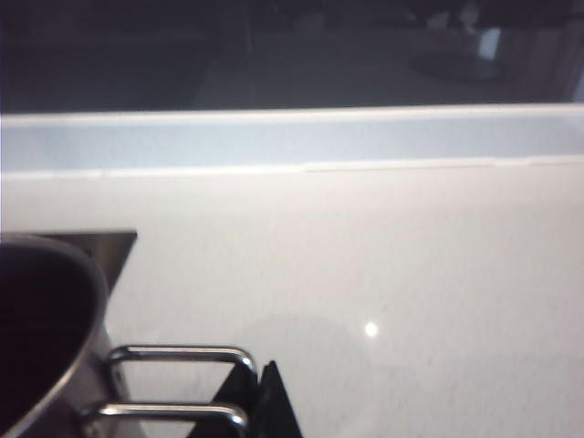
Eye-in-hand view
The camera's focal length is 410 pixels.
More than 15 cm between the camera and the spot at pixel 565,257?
Yes.
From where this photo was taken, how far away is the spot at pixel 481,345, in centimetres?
23.1
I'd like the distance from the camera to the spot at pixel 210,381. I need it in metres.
0.213
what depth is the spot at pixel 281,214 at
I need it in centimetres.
34.4
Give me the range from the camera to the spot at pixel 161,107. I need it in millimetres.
391
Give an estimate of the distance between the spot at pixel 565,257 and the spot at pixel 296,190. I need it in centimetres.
21.5
